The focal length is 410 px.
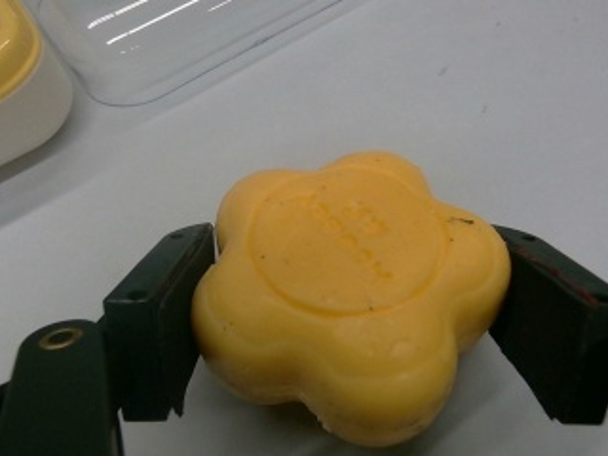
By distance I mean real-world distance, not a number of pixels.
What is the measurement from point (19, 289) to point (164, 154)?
7.1cm

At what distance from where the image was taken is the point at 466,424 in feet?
0.413

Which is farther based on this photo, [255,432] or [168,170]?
[168,170]

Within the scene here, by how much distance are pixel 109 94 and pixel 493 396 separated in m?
0.191

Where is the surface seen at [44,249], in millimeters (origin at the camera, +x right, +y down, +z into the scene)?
(-94, 8, 150)

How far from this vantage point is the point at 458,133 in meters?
0.170

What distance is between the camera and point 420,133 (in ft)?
0.560

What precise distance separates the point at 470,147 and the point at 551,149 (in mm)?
33

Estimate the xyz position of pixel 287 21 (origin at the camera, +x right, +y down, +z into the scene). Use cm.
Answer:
(-0.8, -10.1, 20.2)

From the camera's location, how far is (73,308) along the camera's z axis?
0.141 metres

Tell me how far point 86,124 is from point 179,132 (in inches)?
1.58

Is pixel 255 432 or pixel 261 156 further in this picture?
pixel 261 156

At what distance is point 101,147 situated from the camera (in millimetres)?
169

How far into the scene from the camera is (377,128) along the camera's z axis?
172mm

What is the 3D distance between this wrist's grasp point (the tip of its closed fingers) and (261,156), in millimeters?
70

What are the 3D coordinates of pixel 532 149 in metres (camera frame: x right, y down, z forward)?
(0.093, -0.032, 0.167)

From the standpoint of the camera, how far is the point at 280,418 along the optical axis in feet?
0.379

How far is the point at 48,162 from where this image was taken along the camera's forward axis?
0.165 m

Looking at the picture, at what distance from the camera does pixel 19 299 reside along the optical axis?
142 millimetres

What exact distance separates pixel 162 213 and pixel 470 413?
0.126 m

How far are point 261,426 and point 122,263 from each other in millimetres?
75

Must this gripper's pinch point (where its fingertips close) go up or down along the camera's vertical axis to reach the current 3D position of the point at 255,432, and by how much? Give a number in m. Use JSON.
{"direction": "down", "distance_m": 0.052}

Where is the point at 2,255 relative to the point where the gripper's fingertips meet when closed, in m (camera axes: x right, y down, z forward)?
(-0.119, 0.002, 0.035)
